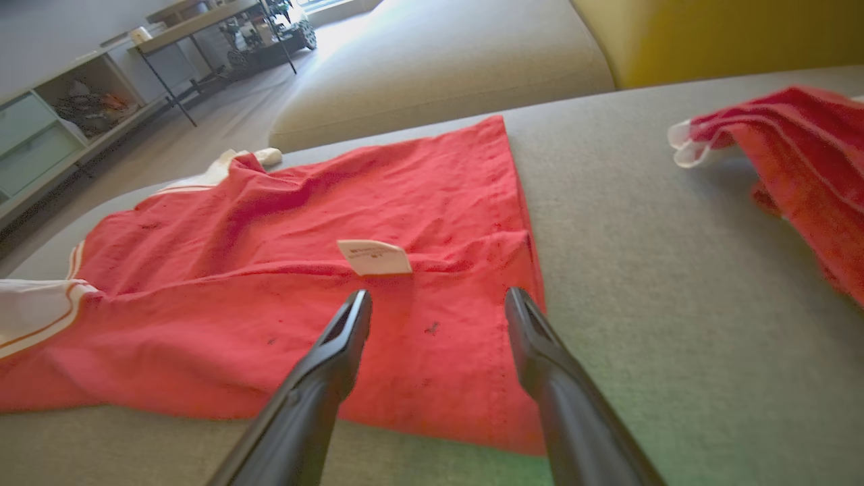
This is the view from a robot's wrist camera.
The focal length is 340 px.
Operator: If I'm looking through this camera, how far away is the yellow backrest @ (709, 34)? Answer in millimeters. A rough figure will do.
Robot: Around 335 mm.
Operator: If you measured the white label @ (374, 257) with a tape, what would you get along its longest side? Answer in millimeters. A rough figure will do.
Robot: Around 31 mm.
Operator: How far apart, point to point, are the yellow backrest @ (709, 34) and the white label @ (374, 257)? Answer in millimeters. A rough figure will do.
Robot: Around 425 mm.
Operator: What's the distance to the white label @ (374, 257) from the camera position? Answer in millimeters. A rough figure will do.
Robot: Around 158 mm.
